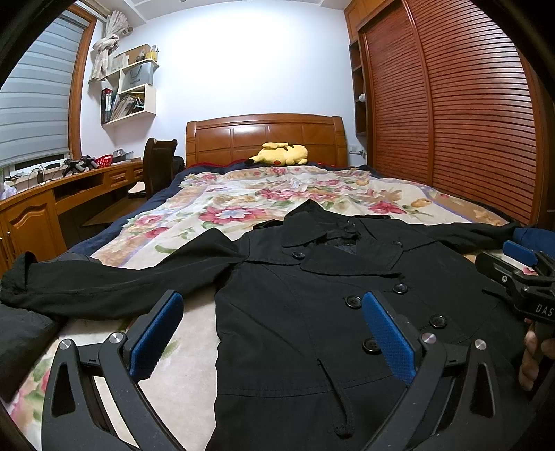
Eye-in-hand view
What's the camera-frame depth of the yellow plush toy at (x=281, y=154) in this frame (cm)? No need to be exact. 155
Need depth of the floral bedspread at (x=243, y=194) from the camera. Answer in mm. 906
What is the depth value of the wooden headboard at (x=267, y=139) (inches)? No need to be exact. 66
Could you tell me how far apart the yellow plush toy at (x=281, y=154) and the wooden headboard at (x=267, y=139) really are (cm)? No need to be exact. 27
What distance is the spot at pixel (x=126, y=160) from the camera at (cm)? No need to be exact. 167
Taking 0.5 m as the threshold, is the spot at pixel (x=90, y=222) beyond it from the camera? Yes.
